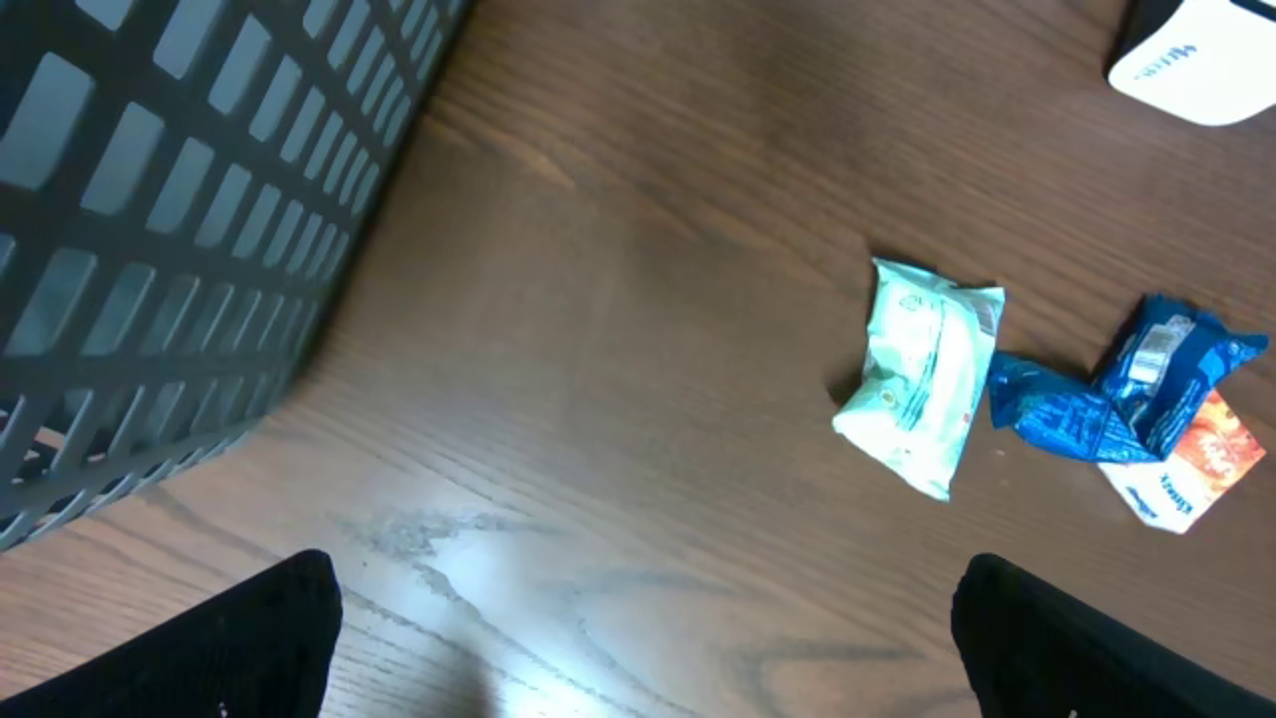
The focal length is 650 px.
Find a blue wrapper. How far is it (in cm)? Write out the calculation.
Pixel: (1181, 352)
Edges: (1121, 418), (1213, 315)
Span in pixels = sqrt((1213 - 1121)^2 + (418 - 315)^2) = 138 px
Physical span: about 7.8 cm
Depth = focal length * physical span / span in pixels = 650 * 7.8 / 138 = 36.7 cm
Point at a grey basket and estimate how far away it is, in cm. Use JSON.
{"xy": [206, 116], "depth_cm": 17.6}
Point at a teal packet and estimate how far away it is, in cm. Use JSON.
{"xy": [906, 415], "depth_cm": 34.4}
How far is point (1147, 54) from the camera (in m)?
0.367
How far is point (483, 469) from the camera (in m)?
0.359
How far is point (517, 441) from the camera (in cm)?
36.1
